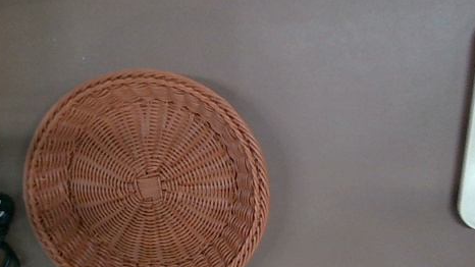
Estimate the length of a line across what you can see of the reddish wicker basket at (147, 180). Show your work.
Real size ≈ 28.7 cm
Edges: (24, 189), (267, 189)
Apparent size = 267 − 24 = 243 px
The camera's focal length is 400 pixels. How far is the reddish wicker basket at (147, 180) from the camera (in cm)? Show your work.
Depth = focal length × real size ÷ apparent size = 400 × 28.7 ÷ 243 = 47.2 cm
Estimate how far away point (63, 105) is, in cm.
45.9
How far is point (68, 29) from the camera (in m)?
0.490
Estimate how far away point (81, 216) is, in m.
0.508
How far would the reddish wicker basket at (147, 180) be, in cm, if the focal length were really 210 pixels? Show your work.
Depth = focal length × real size ÷ apparent size = 210 × 28.7 ÷ 243 = 24.8 cm
